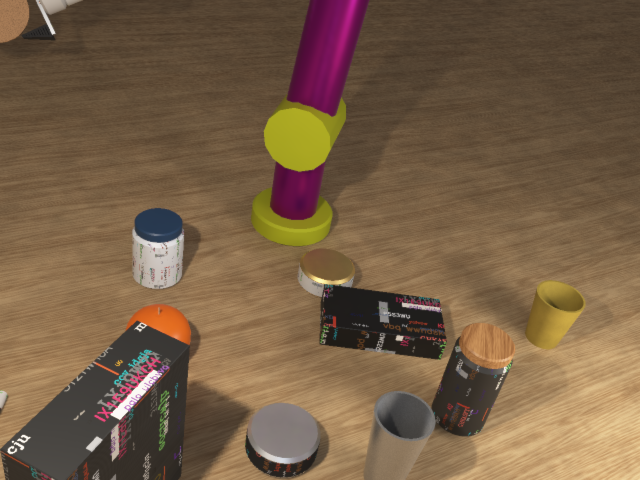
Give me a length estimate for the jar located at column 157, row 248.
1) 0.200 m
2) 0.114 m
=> 2)
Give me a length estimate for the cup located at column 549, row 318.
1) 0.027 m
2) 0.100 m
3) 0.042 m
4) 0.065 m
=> 2)
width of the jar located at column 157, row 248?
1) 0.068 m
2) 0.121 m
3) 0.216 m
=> 1)
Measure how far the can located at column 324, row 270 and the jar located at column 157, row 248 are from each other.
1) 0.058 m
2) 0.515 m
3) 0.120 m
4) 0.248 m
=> 4)
